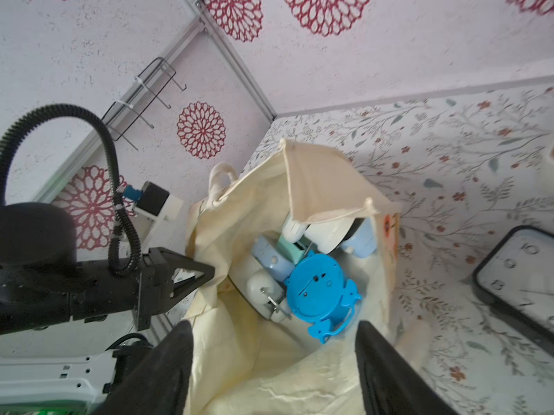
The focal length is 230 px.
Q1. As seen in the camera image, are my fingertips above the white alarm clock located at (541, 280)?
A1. No.

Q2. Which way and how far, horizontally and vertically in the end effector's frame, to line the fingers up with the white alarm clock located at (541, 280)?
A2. Right: 28.8 cm / down: 9.4 cm.

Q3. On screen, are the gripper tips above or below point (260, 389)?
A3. Above.

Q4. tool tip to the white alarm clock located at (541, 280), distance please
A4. About 33.0 cm.

